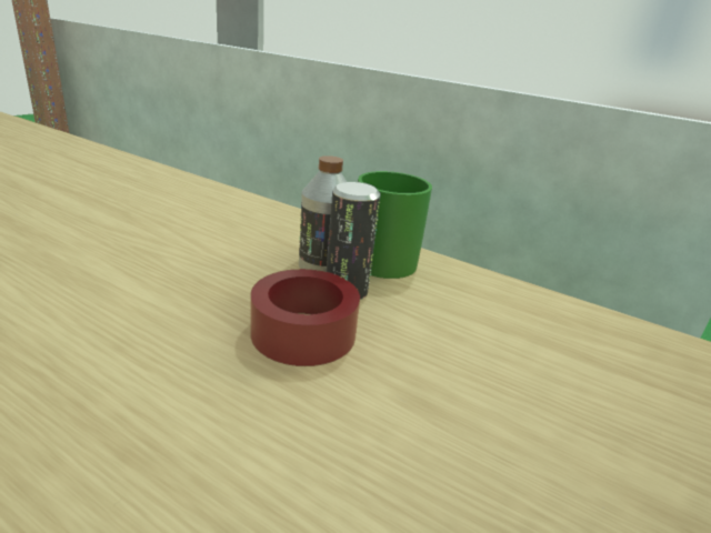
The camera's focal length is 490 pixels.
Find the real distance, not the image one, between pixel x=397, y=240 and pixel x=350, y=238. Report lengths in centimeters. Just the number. 10
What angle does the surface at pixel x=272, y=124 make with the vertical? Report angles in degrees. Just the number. 0
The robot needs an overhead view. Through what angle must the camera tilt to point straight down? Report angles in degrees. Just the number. 63
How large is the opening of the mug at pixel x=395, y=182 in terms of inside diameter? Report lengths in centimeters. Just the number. 9
